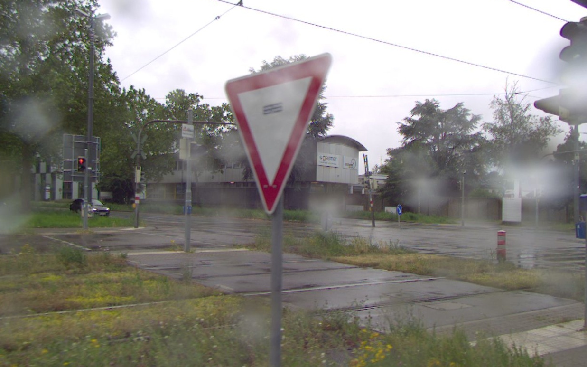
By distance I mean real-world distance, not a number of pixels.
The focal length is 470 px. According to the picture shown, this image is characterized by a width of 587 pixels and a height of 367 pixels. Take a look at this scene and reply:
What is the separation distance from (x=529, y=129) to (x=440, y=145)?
2439 cm

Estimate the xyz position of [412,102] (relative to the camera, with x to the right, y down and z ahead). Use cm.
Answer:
(1979, -1298, 7984)

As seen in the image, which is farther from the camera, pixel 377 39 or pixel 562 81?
pixel 562 81

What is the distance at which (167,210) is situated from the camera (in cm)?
4394

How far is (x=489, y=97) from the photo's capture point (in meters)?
48.6

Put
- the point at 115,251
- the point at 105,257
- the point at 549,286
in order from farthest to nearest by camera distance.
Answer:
1. the point at 115,251
2. the point at 105,257
3. the point at 549,286

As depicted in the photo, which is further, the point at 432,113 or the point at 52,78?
the point at 432,113

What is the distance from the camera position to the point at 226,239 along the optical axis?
2431mm

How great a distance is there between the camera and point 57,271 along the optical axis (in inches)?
324

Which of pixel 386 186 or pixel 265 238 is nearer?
pixel 265 238

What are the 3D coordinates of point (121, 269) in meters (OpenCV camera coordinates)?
(-3.19, 1.53, 8.47)

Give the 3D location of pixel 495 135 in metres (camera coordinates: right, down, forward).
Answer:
(20.32, -4.67, 48.51)

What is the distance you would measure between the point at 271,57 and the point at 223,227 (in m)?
0.87

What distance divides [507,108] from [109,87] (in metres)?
35.6

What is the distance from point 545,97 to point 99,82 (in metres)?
29.7

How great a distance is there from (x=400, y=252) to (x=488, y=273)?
10.4 feet

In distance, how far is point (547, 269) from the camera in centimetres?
1020

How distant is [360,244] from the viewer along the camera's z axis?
13483 millimetres

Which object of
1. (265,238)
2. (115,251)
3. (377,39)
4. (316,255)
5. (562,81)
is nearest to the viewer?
(377,39)

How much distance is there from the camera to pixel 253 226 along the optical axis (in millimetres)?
2378

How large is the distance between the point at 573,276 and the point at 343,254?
488cm

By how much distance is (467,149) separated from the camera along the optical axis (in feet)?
244

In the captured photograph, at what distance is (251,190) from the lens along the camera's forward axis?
2.39 m
